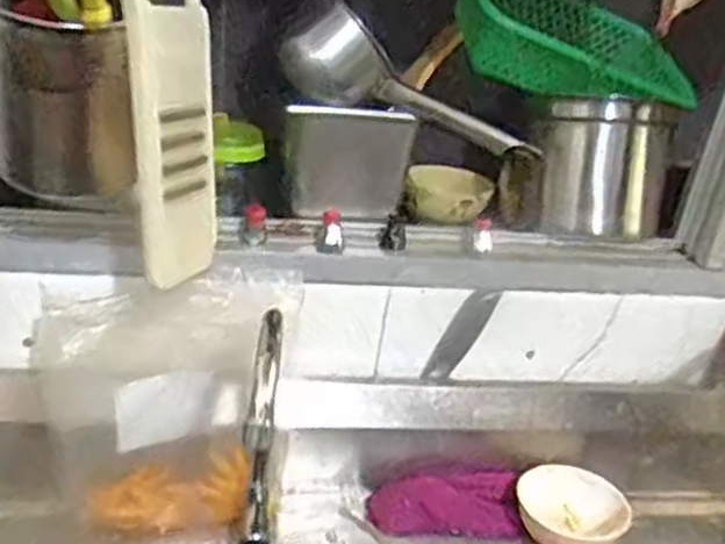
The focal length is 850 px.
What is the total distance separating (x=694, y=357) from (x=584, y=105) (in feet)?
1.066

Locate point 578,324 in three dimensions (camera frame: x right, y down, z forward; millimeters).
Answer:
(238, 59, 957)

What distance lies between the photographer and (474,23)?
3.006 feet

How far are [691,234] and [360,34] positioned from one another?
421 mm

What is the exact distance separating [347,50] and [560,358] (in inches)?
16.12

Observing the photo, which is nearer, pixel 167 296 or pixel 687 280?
pixel 167 296

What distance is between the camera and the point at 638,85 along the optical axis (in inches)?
35.32

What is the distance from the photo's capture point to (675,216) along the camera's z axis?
3.118ft

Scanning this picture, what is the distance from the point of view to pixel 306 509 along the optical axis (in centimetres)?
88.5

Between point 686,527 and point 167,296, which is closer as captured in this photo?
point 167,296

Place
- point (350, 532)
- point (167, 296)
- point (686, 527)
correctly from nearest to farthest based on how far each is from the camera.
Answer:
point (167, 296)
point (350, 532)
point (686, 527)

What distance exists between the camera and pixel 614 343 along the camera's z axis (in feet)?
3.221

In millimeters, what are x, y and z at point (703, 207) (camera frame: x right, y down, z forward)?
(360, -68, 929)

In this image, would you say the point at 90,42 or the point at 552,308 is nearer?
the point at 90,42

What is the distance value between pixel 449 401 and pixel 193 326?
0.296 meters

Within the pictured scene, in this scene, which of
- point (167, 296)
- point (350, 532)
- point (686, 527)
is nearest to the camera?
point (167, 296)

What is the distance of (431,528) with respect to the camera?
91.5 centimetres

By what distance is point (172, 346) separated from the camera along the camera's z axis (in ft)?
2.560

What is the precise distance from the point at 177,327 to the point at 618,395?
496 millimetres

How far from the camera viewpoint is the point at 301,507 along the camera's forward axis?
884mm

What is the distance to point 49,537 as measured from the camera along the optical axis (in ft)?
2.657

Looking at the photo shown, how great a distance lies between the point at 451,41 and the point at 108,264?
1.412ft

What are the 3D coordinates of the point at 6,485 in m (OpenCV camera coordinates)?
(-0.357, 0.214, 0.827)
